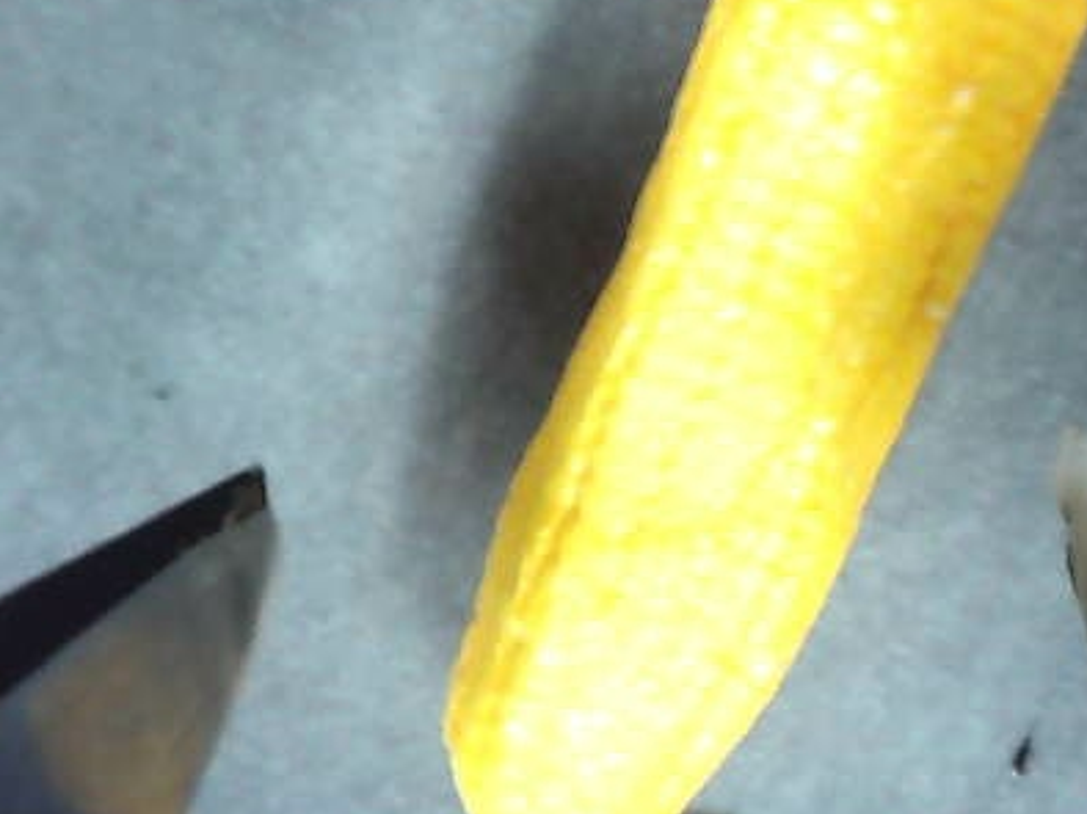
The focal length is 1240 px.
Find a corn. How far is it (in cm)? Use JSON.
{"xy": [895, 26], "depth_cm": 13.1}
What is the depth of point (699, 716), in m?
0.14
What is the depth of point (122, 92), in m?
0.17
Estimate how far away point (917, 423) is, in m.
0.18
